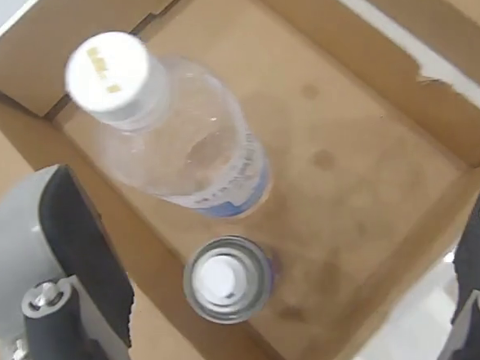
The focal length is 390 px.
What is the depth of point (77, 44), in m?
0.31
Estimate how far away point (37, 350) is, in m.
0.07
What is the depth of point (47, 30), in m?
0.29
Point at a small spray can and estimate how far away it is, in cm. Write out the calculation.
Position in the image: (226, 281)
Opposite edges: (193, 308), (265, 252)
Span in the image = √((265 - 193)² + (308 - 252)²) = 91 px
Real span ≈ 4.5 cm
Distance = focal length × real span / span in the image = 390 × 4.5 / 91 = 19.3 cm
